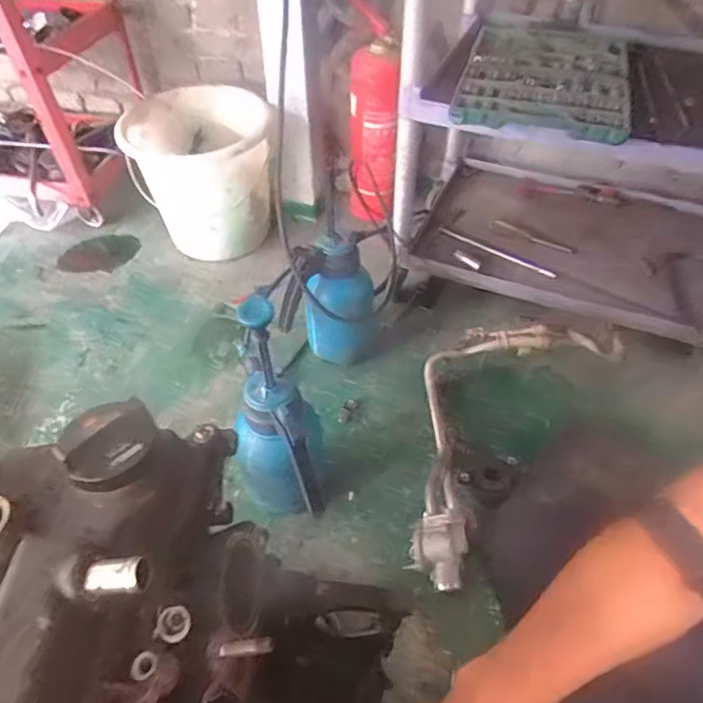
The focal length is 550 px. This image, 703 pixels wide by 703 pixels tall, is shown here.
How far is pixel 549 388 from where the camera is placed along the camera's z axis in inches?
46.14

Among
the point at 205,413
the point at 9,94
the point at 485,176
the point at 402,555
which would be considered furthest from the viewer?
the point at 9,94

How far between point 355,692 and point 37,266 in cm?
123.0

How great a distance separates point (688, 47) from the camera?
1.03 metres

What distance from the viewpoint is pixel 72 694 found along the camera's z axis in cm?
24.2

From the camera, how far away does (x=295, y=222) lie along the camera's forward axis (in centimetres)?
145.9

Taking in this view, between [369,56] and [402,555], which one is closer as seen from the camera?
[402,555]

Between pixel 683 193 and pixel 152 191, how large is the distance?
46.85 inches

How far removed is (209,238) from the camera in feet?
4.32

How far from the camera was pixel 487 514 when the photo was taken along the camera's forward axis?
35.34 inches

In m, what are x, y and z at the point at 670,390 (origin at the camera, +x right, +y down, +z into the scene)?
(0.683, 0.085, 1.183)

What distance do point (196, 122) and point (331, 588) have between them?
1147mm

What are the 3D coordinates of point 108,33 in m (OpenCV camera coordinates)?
(-0.575, -0.752, 1.306)

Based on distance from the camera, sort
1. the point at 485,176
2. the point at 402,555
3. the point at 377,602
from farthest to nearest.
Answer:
the point at 485,176 → the point at 402,555 → the point at 377,602

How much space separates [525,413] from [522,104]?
548 millimetres

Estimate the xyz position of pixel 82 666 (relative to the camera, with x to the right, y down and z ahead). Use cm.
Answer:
(-12.1, 14.2, 24.9)

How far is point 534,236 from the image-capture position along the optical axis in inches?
47.92

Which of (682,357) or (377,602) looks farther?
(682,357)

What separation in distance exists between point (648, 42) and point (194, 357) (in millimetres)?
1065

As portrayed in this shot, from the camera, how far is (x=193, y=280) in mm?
1305

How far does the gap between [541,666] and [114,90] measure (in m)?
1.63

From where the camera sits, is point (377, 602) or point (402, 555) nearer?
point (377, 602)

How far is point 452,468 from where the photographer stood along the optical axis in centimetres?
92.8
